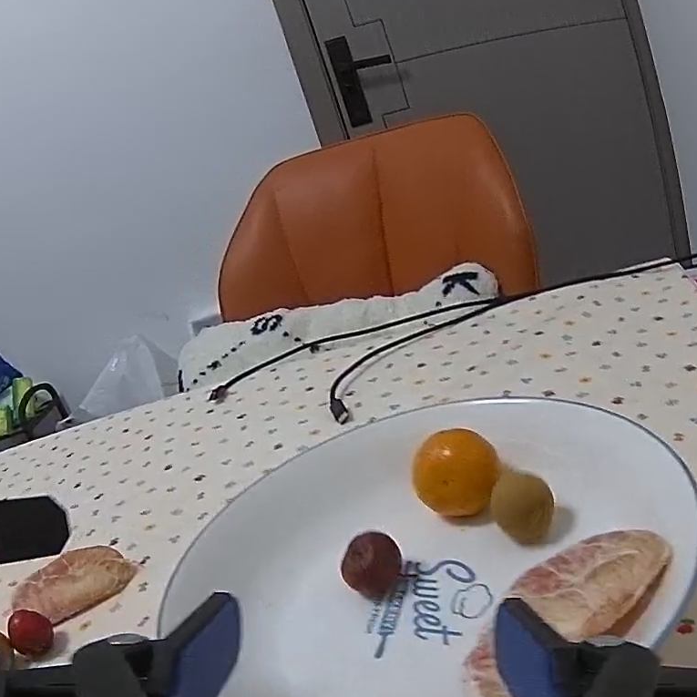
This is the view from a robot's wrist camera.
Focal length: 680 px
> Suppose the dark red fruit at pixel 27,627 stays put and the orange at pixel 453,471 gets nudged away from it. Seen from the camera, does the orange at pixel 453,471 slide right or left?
right
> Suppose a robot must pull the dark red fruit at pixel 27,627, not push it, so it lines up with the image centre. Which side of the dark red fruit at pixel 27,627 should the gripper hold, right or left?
right
